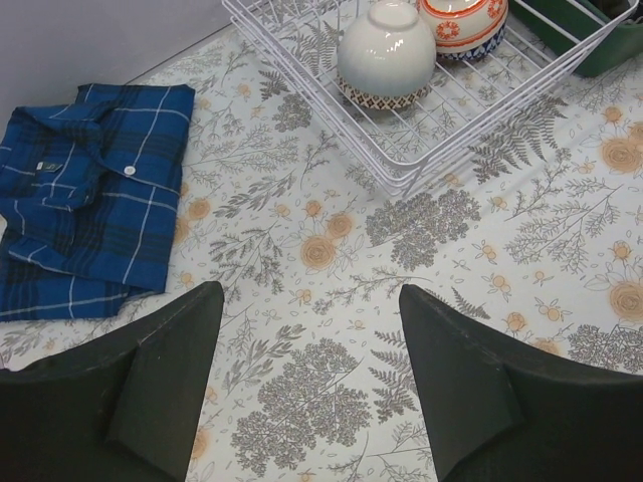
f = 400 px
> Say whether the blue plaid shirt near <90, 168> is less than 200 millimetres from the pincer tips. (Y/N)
N
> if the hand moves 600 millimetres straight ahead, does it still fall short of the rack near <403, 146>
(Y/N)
N
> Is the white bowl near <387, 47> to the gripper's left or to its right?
right
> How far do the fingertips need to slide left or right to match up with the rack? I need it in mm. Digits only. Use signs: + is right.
110
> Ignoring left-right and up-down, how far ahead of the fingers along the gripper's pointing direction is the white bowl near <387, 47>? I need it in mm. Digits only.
353
